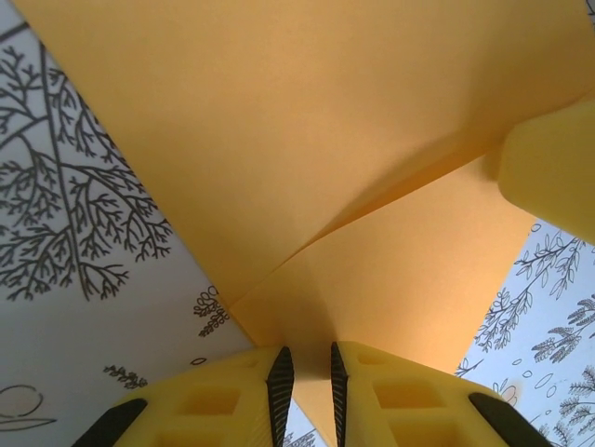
> How far away from the fingertips is the paper at pixel (x=307, y=140), in cm? Roughly is fine.
5 cm
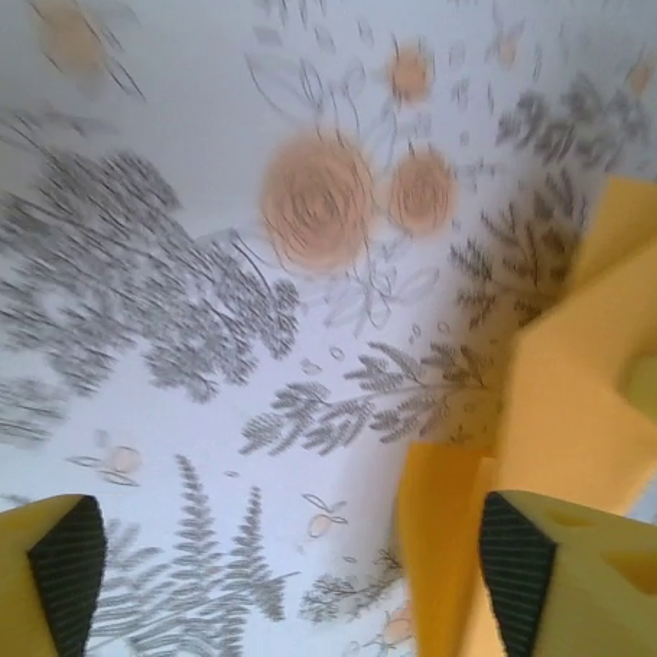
> How far away from the fingertips is the paper at pixel (x=623, y=368), in cm? Roughly is fine.
13 cm
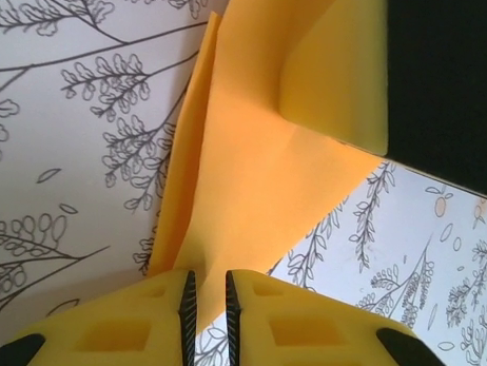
> How far away from the fingertips is the sheet at pixel (x=247, y=147), in cm? Roughly is fine.
3 cm
